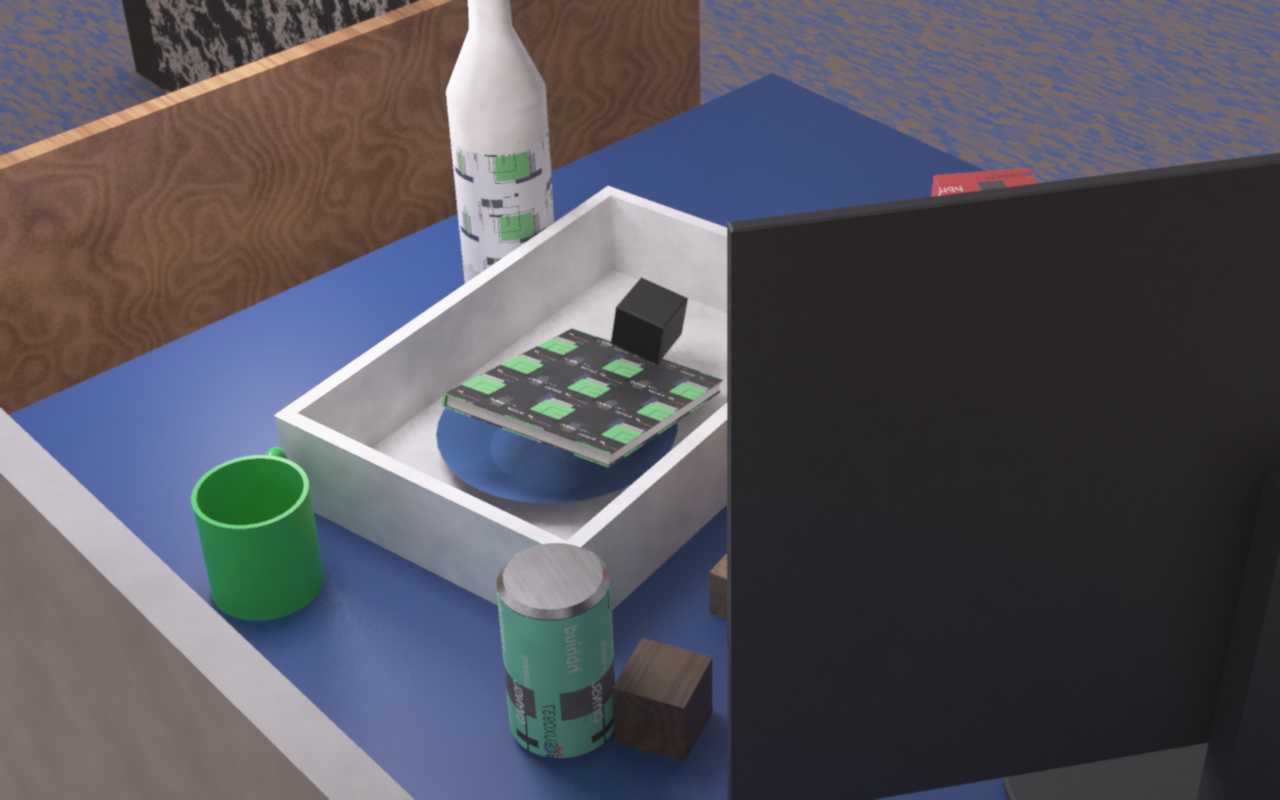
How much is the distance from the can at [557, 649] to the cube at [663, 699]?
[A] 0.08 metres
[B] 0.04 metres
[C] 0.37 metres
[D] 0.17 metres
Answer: A
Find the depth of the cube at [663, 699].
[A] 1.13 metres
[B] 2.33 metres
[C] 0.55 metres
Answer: A
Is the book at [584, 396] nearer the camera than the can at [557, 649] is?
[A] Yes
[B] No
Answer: B
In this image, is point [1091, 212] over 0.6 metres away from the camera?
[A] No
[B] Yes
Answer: B
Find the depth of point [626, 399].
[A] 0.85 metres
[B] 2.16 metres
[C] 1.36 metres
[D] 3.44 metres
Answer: C
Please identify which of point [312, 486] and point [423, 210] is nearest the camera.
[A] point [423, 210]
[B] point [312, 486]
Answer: B
